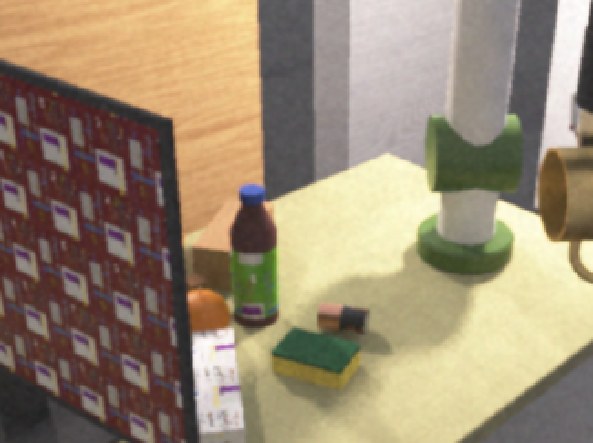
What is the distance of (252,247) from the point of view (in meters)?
1.199

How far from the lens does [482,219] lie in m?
1.352

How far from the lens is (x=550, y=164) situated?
0.796 metres

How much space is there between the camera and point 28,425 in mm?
1083

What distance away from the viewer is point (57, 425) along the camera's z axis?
3.554 ft

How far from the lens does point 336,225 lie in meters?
1.498

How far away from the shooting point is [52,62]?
1639mm

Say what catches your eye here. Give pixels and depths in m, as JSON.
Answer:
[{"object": "sponge", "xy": [316, 358], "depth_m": 1.144}, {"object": "bottle", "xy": [254, 261], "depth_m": 1.209}]
